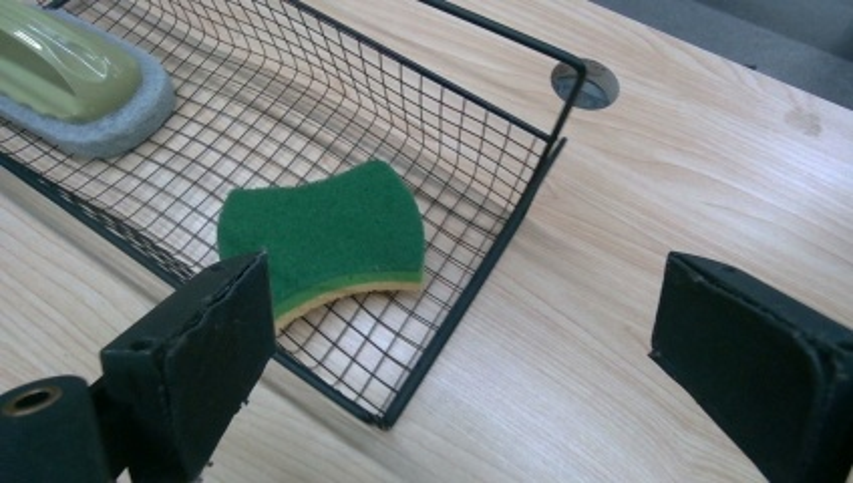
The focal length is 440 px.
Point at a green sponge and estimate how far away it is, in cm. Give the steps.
Location: (336, 226)
Edges: (305, 186), (338, 296)
Span in the image = √((338 − 305)² + (296 − 186)²) = 115 px
Real span ≈ 6.1 cm
Distance from the camera = focal length × real span ÷ span in the image = 440 × 6.1 ÷ 115 = 23.3 cm
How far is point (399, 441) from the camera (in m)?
0.210
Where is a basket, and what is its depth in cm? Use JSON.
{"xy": [302, 101], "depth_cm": 29.3}
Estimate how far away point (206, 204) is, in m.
0.260
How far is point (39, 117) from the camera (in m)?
0.256
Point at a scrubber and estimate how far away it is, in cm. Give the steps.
Location: (87, 93)
Edges: (45, 140), (98, 31)
Span in the image = √((98 − 45)² + (140 − 31)²) = 121 px
Real span ≈ 7.3 cm
Distance from the camera = focal length × real span ÷ span in the image = 440 × 7.3 ÷ 121 = 26.5 cm
